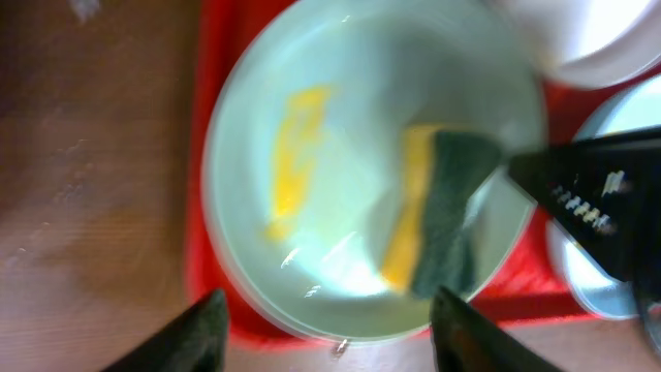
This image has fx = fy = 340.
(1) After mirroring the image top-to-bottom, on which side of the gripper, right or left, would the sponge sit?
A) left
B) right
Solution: B)
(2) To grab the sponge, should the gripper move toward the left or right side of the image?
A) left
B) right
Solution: B)
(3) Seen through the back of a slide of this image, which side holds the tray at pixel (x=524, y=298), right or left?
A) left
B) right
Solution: A)
